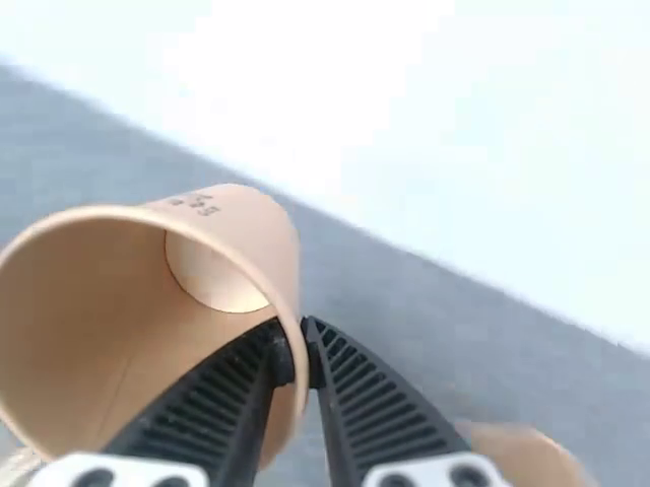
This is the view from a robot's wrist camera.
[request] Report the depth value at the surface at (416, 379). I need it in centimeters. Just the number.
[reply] 42
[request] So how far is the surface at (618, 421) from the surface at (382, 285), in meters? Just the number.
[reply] 0.27
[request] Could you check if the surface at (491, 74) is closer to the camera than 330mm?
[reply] No.
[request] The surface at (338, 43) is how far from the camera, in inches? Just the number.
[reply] 17
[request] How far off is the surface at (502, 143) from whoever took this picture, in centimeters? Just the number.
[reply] 45
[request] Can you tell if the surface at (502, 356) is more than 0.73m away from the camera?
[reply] No.
